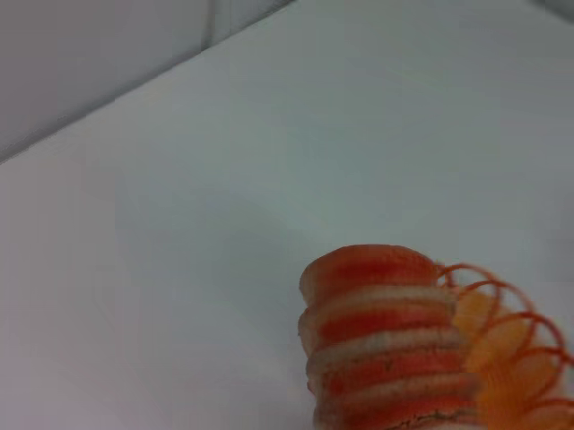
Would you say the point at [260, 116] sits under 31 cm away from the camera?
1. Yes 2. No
2
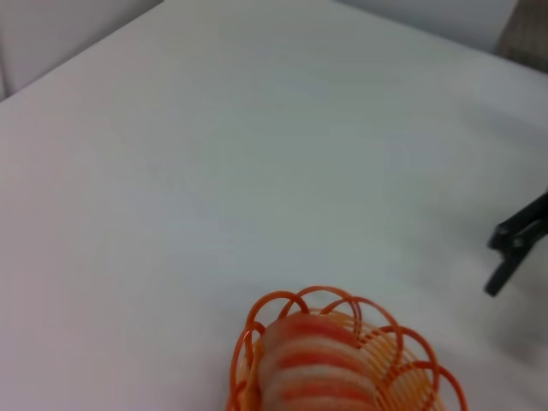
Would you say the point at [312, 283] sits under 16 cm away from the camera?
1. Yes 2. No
2
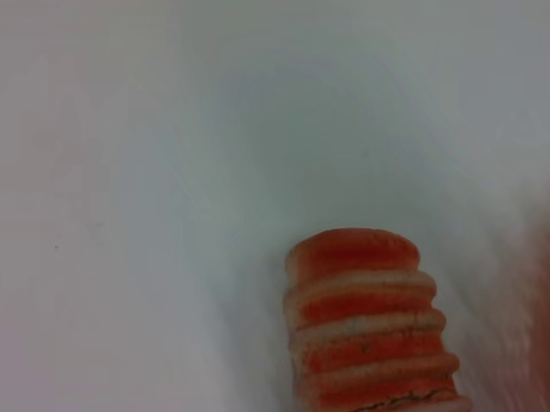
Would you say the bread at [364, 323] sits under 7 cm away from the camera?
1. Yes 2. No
2
